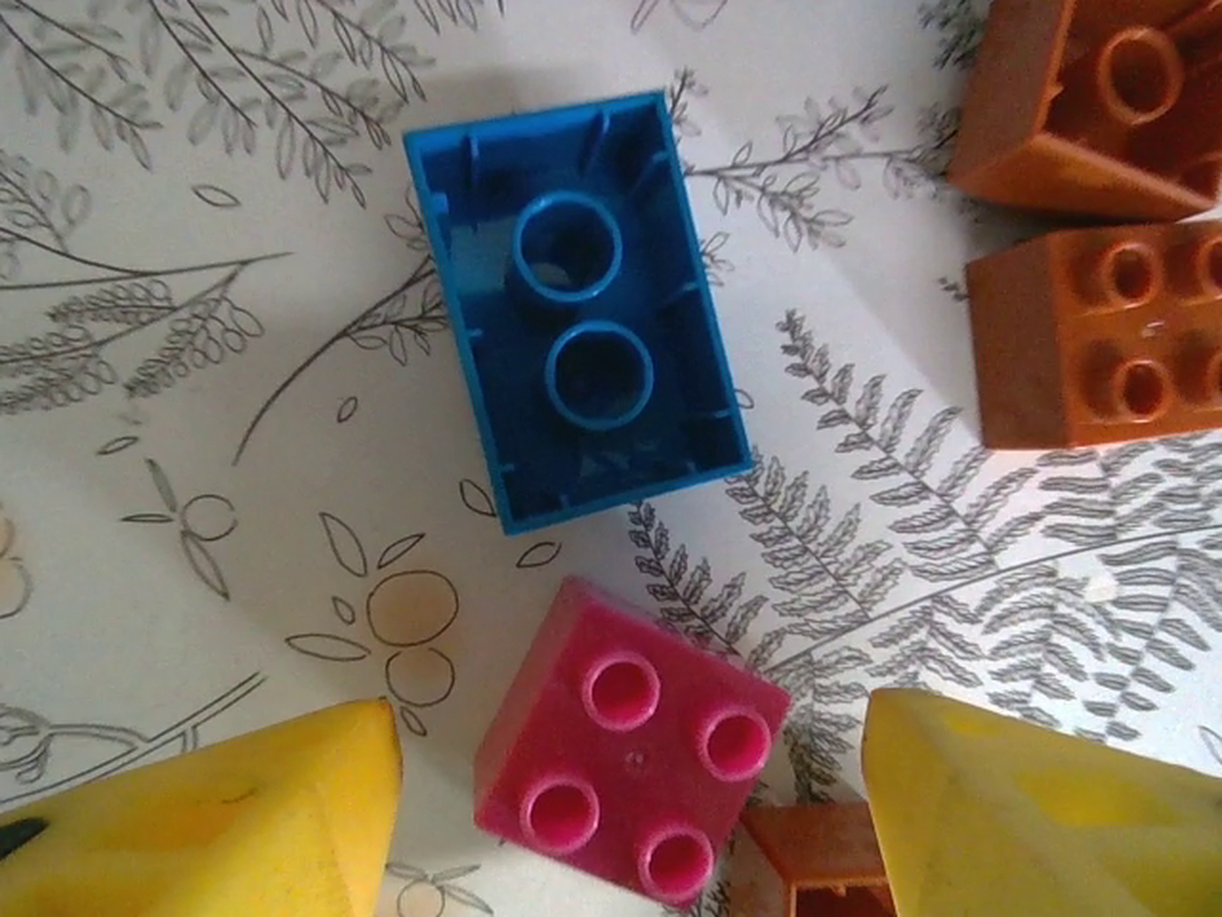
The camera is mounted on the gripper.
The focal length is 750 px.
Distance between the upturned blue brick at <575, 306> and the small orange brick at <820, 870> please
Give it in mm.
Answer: about 80 mm
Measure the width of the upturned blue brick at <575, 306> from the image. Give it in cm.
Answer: about 3.1 cm
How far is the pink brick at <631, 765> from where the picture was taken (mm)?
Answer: about 92 mm
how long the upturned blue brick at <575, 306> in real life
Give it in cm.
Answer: about 4.7 cm
